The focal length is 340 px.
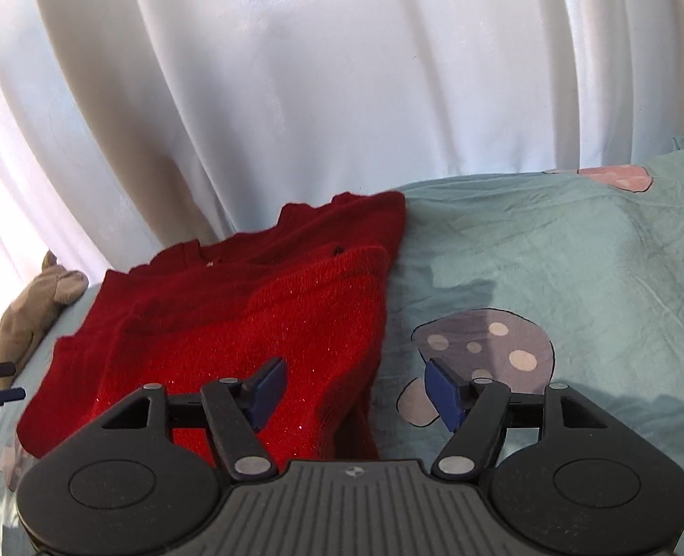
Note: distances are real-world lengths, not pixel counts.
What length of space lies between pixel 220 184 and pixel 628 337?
52.3 cm

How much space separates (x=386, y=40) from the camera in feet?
1.098

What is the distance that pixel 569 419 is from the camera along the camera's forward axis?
7.0cm

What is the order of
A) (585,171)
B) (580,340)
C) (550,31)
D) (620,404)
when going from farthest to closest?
1. (585,171)
2. (550,31)
3. (580,340)
4. (620,404)

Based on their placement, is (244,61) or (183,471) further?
(244,61)

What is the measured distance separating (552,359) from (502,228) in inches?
5.95

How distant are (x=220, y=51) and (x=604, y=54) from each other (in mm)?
483

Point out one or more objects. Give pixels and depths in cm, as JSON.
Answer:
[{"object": "bed", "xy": [581, 266], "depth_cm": 23.7}]

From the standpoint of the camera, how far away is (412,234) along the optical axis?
351 mm

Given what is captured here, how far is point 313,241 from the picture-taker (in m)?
0.362

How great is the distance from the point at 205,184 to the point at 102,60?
0.273 metres

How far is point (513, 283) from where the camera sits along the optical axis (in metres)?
0.260

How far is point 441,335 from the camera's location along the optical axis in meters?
0.250

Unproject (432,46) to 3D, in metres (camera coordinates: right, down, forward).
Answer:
(0.102, -0.273, 0.331)

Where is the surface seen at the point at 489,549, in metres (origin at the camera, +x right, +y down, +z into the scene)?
(0.021, 0.039, 0.035)

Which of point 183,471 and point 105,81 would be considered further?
point 105,81

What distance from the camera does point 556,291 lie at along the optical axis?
0.235 m

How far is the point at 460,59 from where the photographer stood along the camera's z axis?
33.6cm
